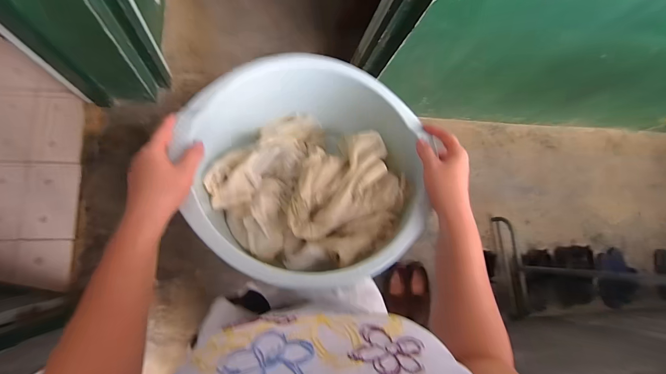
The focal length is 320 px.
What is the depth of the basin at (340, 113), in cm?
53.5
